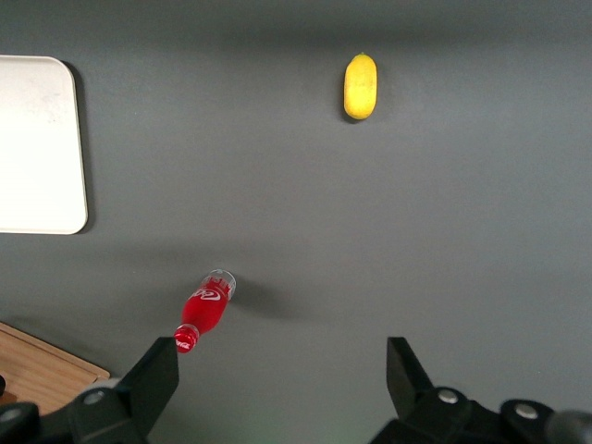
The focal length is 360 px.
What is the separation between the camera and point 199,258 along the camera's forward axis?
0.590m

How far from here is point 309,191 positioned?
0.567 metres

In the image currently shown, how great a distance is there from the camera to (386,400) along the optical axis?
0.644 m

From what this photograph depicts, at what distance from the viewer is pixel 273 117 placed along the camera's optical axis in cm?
54.4

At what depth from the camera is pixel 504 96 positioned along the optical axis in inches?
21.21

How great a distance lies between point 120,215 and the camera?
1.889 ft

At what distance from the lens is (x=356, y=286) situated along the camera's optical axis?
0.599 m

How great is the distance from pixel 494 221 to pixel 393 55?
1.010 ft

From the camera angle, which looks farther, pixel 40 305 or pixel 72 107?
pixel 40 305

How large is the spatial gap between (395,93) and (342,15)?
0.449ft

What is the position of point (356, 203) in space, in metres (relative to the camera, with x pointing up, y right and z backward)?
(0.030, 0.090, -0.571)

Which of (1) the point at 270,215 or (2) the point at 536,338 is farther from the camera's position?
(2) the point at 536,338

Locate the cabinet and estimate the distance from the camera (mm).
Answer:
[38,371], 572 mm

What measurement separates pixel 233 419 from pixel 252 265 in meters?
0.302

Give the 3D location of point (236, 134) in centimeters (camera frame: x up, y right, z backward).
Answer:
(13.6, -9.8, -54.9)

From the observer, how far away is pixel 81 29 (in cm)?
51.9

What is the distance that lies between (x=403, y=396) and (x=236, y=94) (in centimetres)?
50.9
